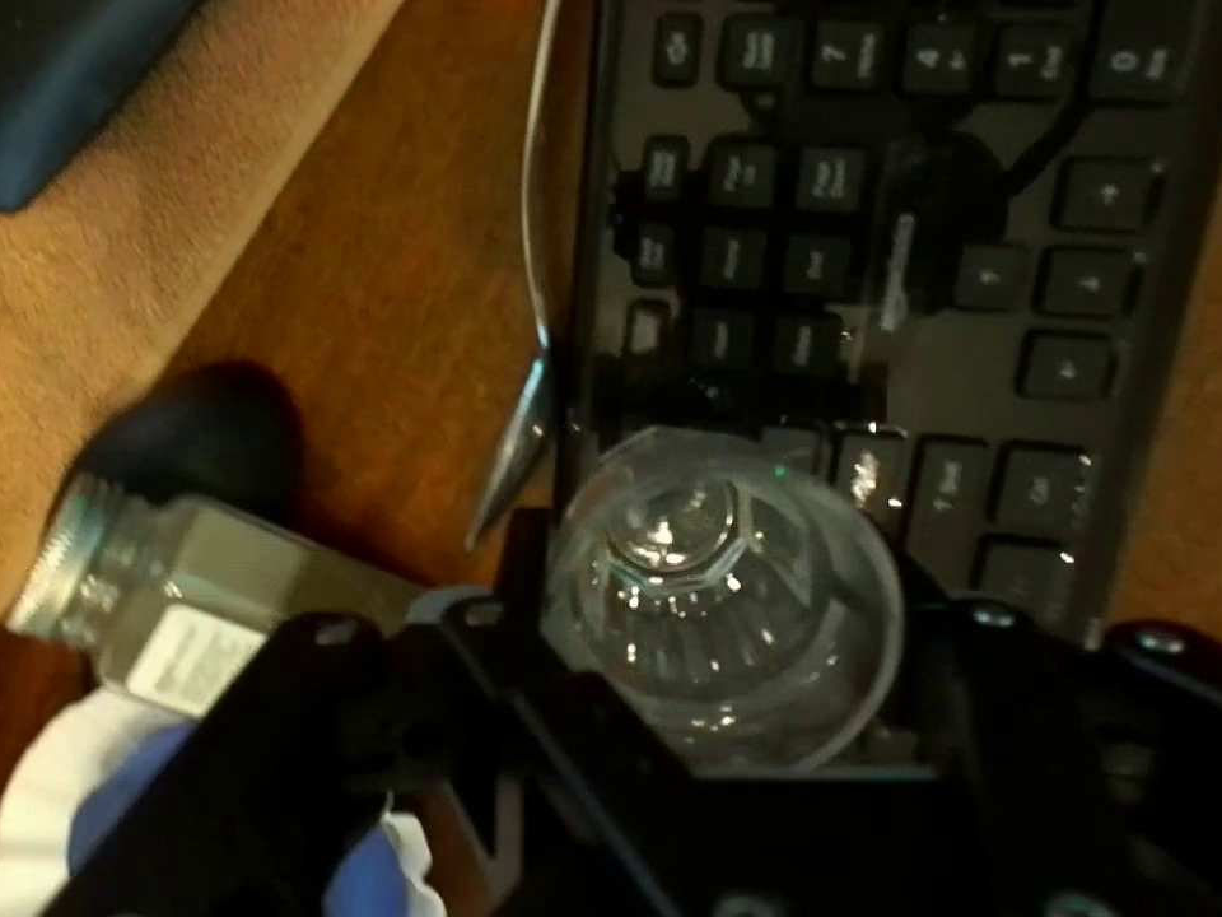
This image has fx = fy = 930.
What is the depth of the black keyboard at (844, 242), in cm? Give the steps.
Real size: about 13.9 cm
Endpoints: (583, 179), (1180, 324)
Size in pixels = sqrt((1180 - 583)^2 + (324 - 179)^2) = 614 px
Depth = focal length * real size / size in pixels = 930 * 13.9 / 614 = 21.1 cm
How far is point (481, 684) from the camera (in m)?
0.111
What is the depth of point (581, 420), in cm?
23.8
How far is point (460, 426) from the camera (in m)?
0.265
